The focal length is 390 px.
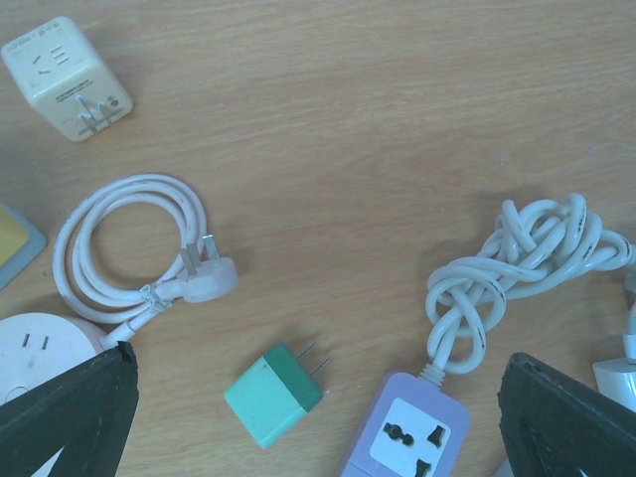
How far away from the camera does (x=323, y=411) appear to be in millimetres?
239

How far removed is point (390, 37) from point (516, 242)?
0.207 m

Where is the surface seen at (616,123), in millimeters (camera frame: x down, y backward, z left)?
(-85, -295, -230)

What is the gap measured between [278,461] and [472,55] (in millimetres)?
335

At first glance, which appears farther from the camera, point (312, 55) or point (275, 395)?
point (312, 55)

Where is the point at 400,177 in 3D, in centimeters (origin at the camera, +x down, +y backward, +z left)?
(-4.3, -28.8, -6.3)

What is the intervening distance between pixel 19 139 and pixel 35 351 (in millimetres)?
184

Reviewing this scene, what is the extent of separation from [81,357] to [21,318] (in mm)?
49

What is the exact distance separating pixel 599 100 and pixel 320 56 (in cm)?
22.4

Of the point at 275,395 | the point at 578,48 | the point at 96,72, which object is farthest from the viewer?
the point at 578,48

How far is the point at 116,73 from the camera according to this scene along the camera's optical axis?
331 mm

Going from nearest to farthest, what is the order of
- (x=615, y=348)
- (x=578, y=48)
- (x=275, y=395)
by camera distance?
(x=275, y=395), (x=615, y=348), (x=578, y=48)

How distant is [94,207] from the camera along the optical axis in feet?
0.917

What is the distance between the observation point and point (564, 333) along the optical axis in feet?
0.813

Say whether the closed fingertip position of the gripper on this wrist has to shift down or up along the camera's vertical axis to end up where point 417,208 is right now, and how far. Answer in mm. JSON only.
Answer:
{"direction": "up", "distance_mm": 53}

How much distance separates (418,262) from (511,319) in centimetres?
6.9

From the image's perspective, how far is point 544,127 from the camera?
11.68 inches

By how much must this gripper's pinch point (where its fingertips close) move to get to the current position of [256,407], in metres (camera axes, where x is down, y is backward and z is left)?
(0.063, -0.123, 0.033)

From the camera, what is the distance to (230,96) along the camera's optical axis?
318mm

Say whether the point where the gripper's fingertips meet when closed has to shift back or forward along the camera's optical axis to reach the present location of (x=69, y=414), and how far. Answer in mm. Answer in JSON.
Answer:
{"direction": "back", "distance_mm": 25}

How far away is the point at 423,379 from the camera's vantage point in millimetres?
229

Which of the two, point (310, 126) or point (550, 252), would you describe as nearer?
point (550, 252)

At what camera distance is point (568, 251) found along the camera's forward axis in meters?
0.226

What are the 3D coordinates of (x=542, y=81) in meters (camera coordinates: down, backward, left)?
(-0.123, -0.310, -0.182)

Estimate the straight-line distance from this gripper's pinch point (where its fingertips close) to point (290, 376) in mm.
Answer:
136

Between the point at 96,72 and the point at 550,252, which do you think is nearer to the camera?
the point at 550,252

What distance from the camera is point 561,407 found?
7.1 cm
